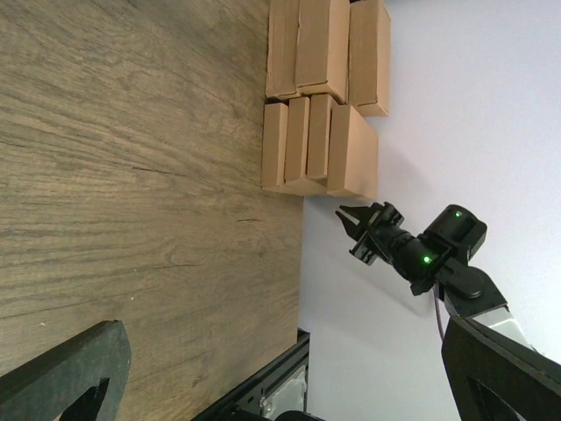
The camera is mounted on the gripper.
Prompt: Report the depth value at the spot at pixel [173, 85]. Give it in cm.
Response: The spot at pixel [173, 85] sits about 37.8 centimetres away.

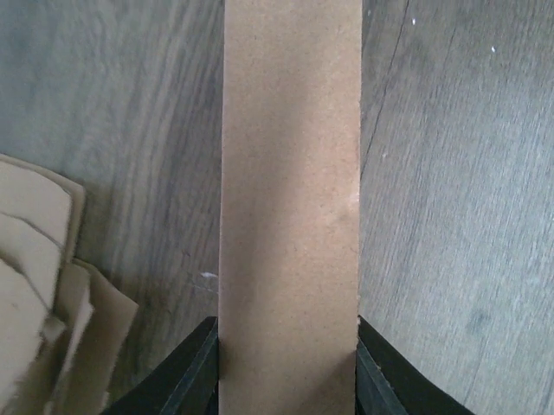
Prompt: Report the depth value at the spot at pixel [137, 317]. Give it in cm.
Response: The spot at pixel [137, 317] sits about 25.1 centimetres away.

